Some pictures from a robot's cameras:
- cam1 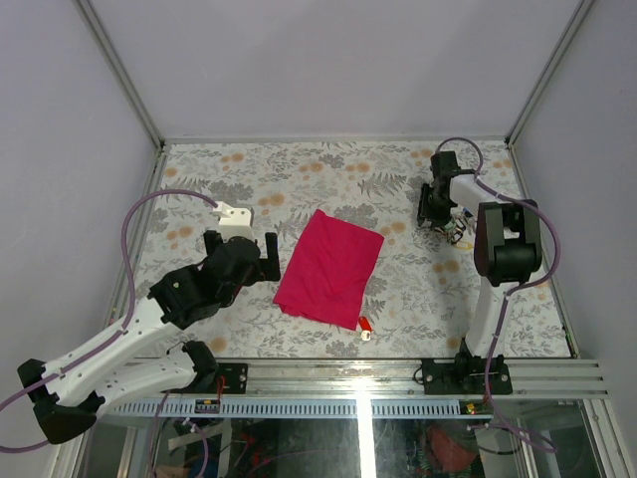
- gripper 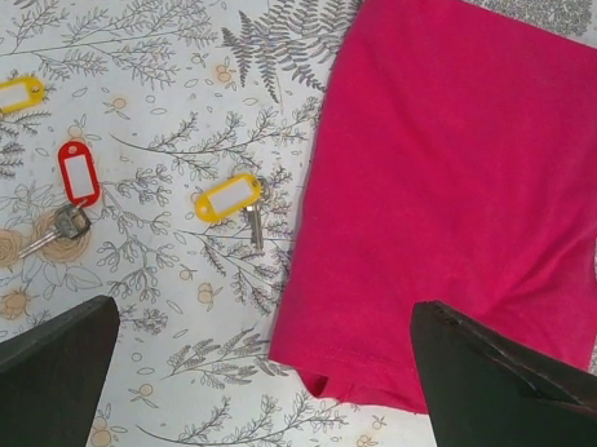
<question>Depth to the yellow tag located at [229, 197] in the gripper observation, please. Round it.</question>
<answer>35 centimeters</answer>
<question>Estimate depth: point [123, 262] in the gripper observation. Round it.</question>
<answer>34 centimeters</answer>
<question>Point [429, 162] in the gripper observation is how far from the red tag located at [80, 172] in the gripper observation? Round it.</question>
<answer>24 centimeters</answer>
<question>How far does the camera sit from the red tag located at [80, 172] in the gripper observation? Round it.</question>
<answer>34 centimeters</answer>
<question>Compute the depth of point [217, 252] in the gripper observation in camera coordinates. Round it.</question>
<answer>35 centimeters</answer>
